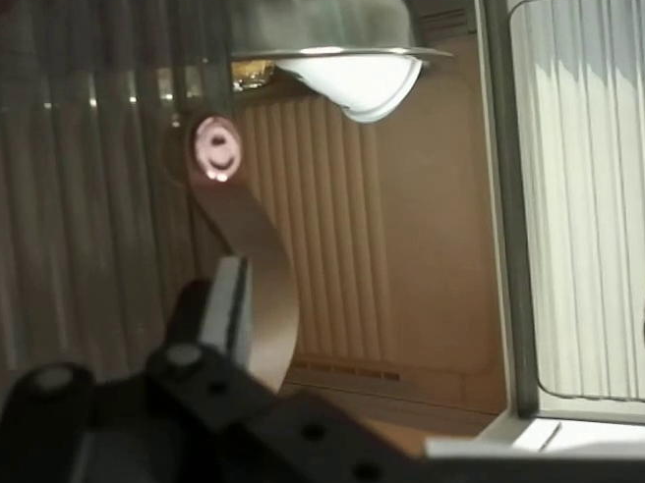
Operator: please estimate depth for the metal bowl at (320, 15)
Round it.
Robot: About 25 cm
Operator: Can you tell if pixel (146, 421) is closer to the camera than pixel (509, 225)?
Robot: Yes
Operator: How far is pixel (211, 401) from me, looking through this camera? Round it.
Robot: About 11 cm
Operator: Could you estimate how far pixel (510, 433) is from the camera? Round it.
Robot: About 33 cm
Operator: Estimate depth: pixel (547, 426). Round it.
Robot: About 34 cm
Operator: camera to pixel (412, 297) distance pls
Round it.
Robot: About 42 cm
